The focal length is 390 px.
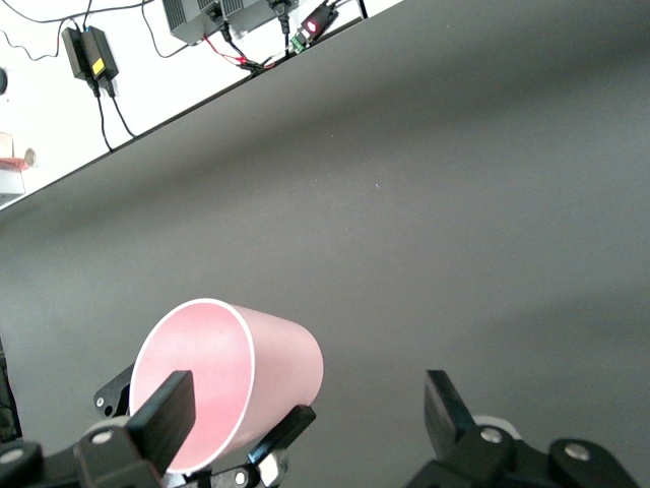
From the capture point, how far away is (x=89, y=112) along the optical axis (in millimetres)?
842

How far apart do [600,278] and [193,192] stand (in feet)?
2.188

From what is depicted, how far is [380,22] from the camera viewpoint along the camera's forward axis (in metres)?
0.581

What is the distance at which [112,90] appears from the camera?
808 mm

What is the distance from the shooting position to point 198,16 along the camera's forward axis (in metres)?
0.657

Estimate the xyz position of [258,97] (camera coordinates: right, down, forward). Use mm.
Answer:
(-119, -255, 673)

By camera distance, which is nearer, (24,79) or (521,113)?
(521,113)

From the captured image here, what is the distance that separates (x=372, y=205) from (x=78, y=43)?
2.341 ft

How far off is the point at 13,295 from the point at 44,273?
0.150 meters

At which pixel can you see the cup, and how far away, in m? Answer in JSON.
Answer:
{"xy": [274, 362], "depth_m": 0.180}

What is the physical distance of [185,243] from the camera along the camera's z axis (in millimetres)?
764

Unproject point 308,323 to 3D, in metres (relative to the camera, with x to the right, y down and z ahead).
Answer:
(-0.033, 0.132, 0.666)

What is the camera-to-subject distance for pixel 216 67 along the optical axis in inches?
27.58

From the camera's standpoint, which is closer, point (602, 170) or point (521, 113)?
point (602, 170)

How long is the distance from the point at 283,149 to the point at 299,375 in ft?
1.696

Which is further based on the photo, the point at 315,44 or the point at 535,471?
the point at 315,44

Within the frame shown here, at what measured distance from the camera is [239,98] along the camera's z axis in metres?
0.690

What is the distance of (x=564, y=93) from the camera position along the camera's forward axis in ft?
1.616
